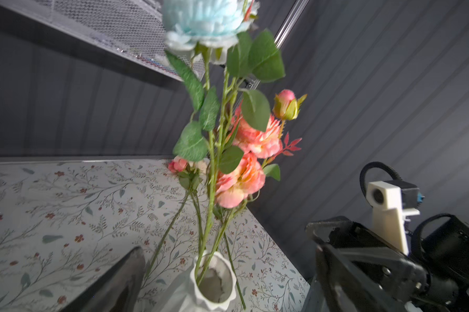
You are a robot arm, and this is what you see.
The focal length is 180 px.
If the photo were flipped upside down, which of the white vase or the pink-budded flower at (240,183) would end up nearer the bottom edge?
The pink-budded flower
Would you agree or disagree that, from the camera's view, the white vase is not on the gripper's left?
Disagree
